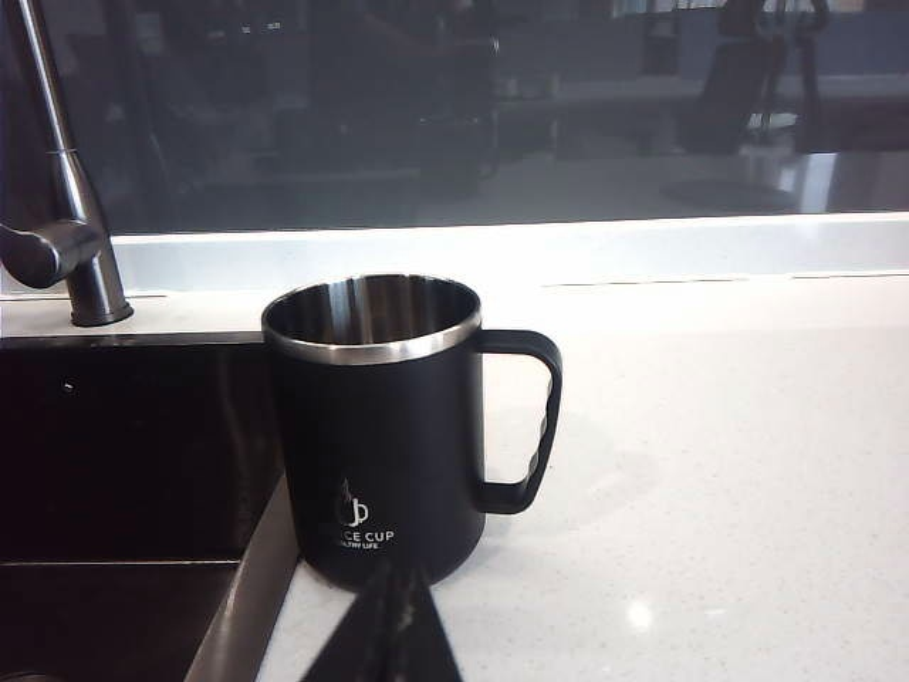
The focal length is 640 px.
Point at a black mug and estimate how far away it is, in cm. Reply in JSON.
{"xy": [374, 355], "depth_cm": 21.3}
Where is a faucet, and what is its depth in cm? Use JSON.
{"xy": [71, 249], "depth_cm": 49.1}
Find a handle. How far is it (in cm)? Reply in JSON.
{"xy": [500, 498], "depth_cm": 26.7}
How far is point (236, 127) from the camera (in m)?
0.577
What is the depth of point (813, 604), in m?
0.249
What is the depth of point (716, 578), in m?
0.262
